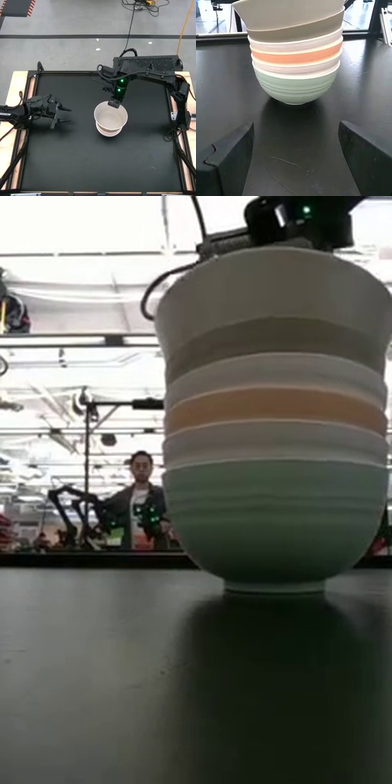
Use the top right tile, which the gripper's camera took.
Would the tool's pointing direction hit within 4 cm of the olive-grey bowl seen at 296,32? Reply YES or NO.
NO

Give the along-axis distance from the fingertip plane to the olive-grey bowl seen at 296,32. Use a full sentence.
The olive-grey bowl seen at 296,32 lies ahead of the gripper tips, along the gripper axis, by 4.9 in.

